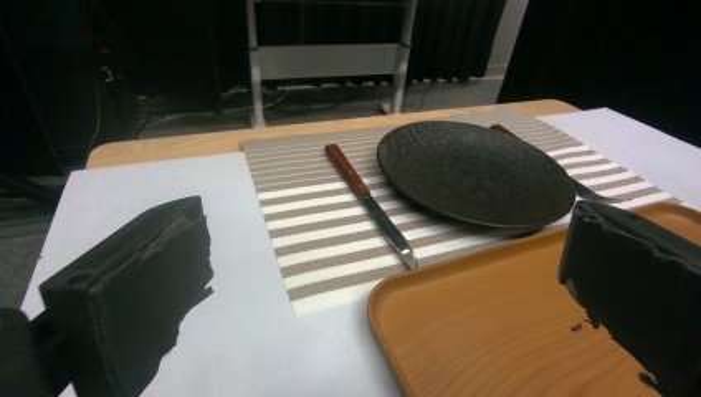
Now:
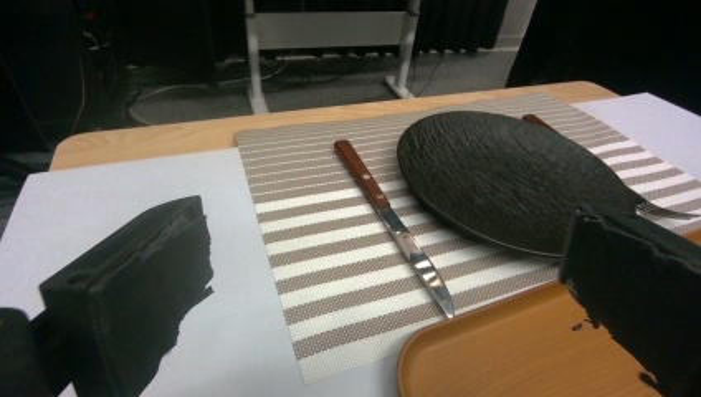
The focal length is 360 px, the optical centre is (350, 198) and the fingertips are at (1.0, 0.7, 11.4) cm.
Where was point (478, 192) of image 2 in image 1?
[446, 184]
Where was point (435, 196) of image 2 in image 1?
[409, 186]
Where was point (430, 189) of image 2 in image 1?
[405, 181]
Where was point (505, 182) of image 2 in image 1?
[469, 176]
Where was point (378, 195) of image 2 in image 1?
[361, 185]
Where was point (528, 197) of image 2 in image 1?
[488, 187]
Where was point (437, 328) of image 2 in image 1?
[402, 276]
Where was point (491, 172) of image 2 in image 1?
[458, 169]
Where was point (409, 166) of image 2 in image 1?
[387, 163]
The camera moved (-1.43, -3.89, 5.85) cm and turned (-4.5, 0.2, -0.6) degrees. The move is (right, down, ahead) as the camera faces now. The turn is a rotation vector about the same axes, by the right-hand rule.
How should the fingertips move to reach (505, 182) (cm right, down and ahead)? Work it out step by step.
Match in image 1: (469, 176)
Lens distortion: small
With the camera's turn undone = (469, 176) rotated by (4.5, -0.2, 0.6) degrees = (469, 149)
Parallax in x = 469 - 505 = -36 px
Pixels from centre = 469 - 350 = 119 px
Depth = (focal length · move right - pixels from centre · move ahead) / parallax = (360 · (-1.43) - 119 · 5.85) / (-36) = (-514.8 - 696.15) / (-36) = -1210.95 / (-36) = 33.6 cm
Right of the camera = (x - centre x) · depth / focal length = (505 - 350) · 33.6 / 360 = 14.5 cm
Down from the camera = (y - centre y) · depth / focal length = (182 - 198) · 33.6 / 360 = -1.5 cm
Offset = (right, down, depth) - fingertips = (14.5, -1.5, 33.6) - (1.0, 0.7, 11.4) = (13.5, -2.2, 22.2) cm
Between the fingers? no
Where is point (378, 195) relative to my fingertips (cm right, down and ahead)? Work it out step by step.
Match in image 1: (361, 185)
Lens distortion: small
With the camera's turn undone = (361, 185) rotated by (4.5, -0.2, 0.6) degrees = (360, 157)
Parallax in y = 157 - 195 = -38 px
Pixels from centre = 157 - 198 = -41 px
Depth = (focal length · move down - pixels from centre · move ahead) / parallax = (360 · (-3.89) - (-41) · 5.85) / (-38) = (-1400.4 - (-239.85)) / (-38) = -1160.55 / (-38) = 30.5 cm
Right of the camera = (x - centre x) · depth / focal length = (378 - 350) · 30.5 / 360 = 2.4 cm
Down from the camera = (y - centre y) · depth / focal length = (195 - 198) · 30.5 / 360 = -0.3 cm
Offset = (right, down, depth) - fingertips = (2.4, -0.3, 30.5) - (1.0, 0.7, 11.4) = (1.4, -1.0, 19.1) cm
Between the fingers? no
